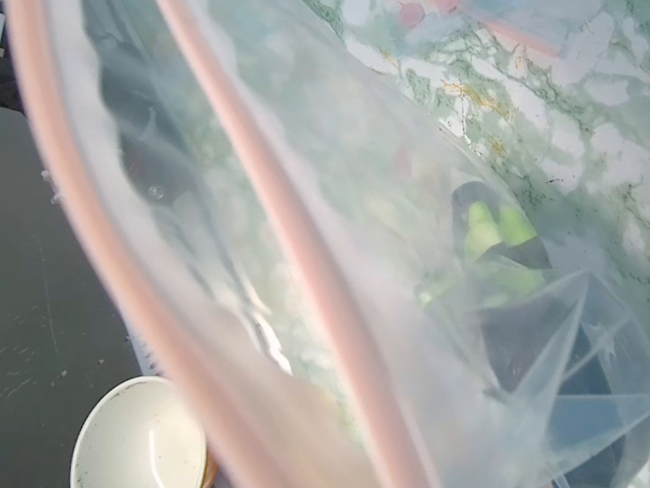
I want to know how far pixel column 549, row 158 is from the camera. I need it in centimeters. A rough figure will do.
Close to 39 cm.
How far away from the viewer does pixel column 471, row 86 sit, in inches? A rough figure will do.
It's about 17 in away.
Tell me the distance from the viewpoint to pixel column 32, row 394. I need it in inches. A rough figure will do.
Its depth is about 22 in.
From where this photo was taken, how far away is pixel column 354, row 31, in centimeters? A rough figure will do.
That's 50 cm.
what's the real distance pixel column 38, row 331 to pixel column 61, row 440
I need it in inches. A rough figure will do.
Somewhere around 4 in.
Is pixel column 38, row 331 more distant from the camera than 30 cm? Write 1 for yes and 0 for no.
1
